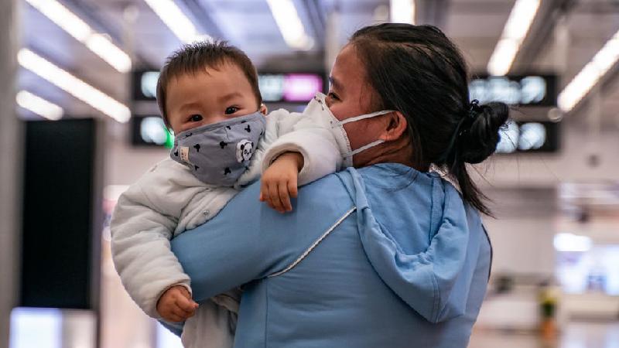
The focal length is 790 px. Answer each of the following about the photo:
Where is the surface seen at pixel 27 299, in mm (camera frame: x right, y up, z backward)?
(-1137, -507, -3182)

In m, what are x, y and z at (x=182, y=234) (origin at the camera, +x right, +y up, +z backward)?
(-0.20, -0.09, -1.23)

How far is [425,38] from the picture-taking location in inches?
52.0

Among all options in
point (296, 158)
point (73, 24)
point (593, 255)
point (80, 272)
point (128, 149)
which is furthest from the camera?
point (593, 255)

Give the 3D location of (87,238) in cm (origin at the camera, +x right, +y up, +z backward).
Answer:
(-84, -25, -300)

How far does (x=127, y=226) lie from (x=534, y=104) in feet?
21.1

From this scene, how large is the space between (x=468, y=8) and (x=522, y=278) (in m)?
7.53

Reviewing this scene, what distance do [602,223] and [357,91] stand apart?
23.8m

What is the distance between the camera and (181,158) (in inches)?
49.8

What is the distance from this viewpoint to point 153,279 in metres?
1.18

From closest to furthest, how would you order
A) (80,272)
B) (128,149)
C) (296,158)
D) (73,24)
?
(296,158) → (80,272) → (128,149) → (73,24)

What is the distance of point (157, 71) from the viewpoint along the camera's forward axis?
7148 millimetres

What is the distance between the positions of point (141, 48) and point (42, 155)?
324 inches

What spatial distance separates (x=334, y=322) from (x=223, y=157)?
30 centimetres

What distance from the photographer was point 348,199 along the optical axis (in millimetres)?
1170

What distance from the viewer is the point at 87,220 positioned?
2996mm

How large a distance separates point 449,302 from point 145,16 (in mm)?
8534

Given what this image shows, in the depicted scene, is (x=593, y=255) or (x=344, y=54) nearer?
(x=344, y=54)

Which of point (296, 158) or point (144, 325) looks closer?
point (296, 158)

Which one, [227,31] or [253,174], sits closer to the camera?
[253,174]

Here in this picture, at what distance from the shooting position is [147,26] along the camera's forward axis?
32.0 ft

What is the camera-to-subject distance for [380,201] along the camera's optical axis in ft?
3.94

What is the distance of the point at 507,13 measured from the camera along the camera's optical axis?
928 cm
